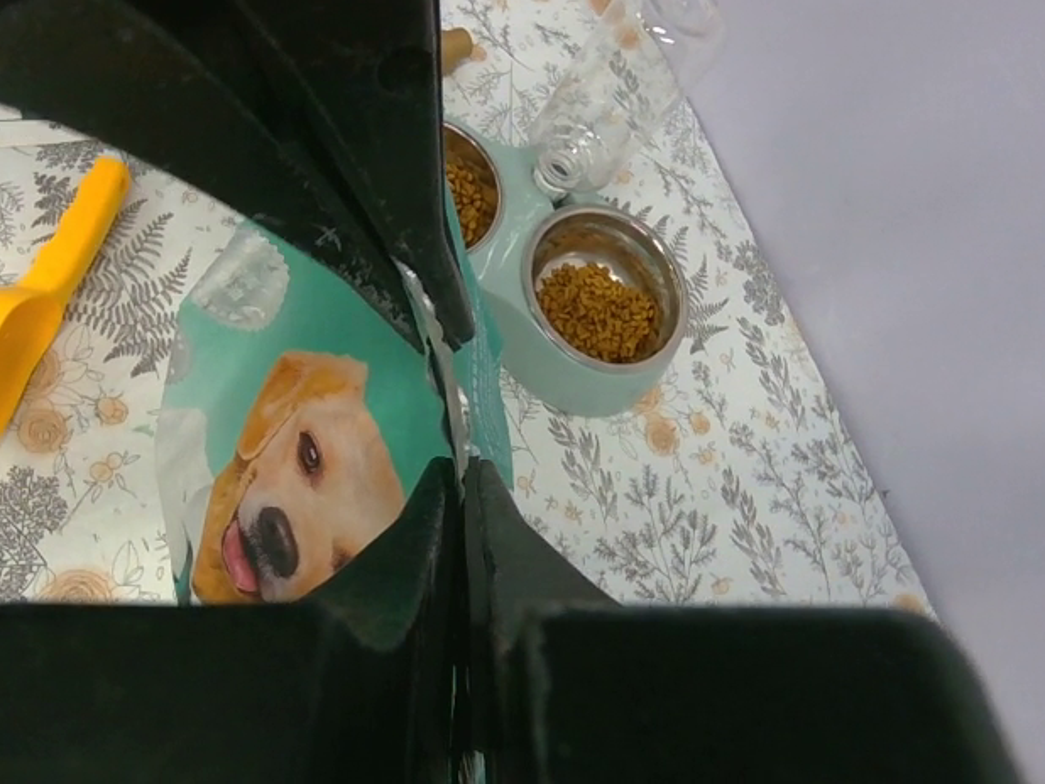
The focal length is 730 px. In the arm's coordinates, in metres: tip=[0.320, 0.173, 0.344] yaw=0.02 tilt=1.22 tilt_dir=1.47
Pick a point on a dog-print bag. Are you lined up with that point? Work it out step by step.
Dog-print bag: at (298, 428)
Where the gripper would land if lowered vertically: (304, 585)
Error right in the picture ≈ -0.028 m
Error up in the picture ≈ 0.029 m
Picture right, in the arm's axes = (cos(yaw), sin(yaw)) = (cos(0.02), sin(0.02)) = (1.000, 0.020)
Picture up, in the arm's axes = (-sin(yaw), cos(yaw)) = (-0.020, 1.000)
Move = error right · picture right + error up · picture up = -0.028 · (1.000, 0.020) + 0.029 · (-0.020, 1.000) = (-0.029, 0.028) m
New position = tip + move = (0.320, 0.173) + (-0.029, 0.028) = (0.291, 0.201) m
Distance to move = √((-0.029)² + 0.028²) = 0.040 m
Lined up (within 0.02 m)? 0.040 ≥ 0.02, so no
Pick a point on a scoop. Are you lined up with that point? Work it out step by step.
Scoop: at (4, 320)
Where the gripper would land if lowered vertically: (304, 585)
Error right in the picture ≈ -0.177 m
Error up in the picture ≈ 0.134 m
Picture right, in the arm's axes = (cos(yaw), sin(yaw)) = (cos(0.02), sin(0.02)) = (1.000, 0.020)
Picture up, in the arm's axes = (-sin(yaw), cos(yaw)) = (-0.020, 1.000)
Move = error right · picture right + error up · picture up = -0.177 · (1.000, 0.020) + 0.134 · (-0.020, 1.000) = (-0.180, 0.130) m
New position = tip + move = (0.320, 0.173) + (-0.180, 0.130) = (0.140, 0.303) m
Distance to move = √((-0.180)² + 0.130²) = 0.222 m
Lined up (within 0.02 m)? 0.222 ≥ 0.02, so no
